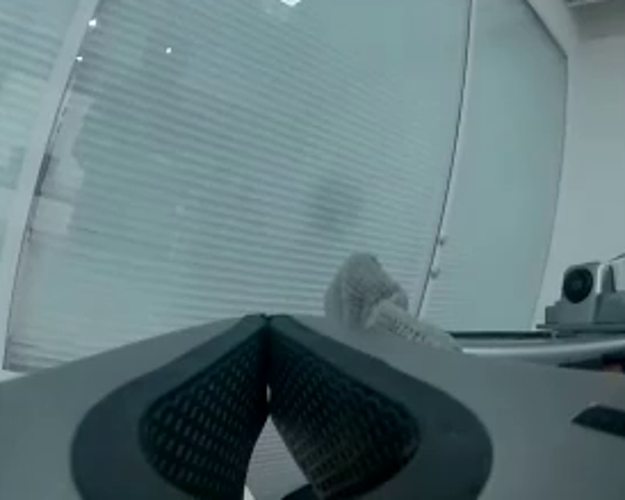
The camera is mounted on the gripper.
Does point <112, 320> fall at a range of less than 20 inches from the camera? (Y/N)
N.
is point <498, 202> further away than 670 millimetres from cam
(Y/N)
Y.
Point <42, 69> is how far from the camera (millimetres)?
413 millimetres.
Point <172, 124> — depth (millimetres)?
Its depth is about 575 millimetres.
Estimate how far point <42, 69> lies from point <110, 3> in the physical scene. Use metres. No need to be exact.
Estimated: 0.18 metres.
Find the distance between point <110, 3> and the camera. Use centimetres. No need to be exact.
Close to 44 centimetres.
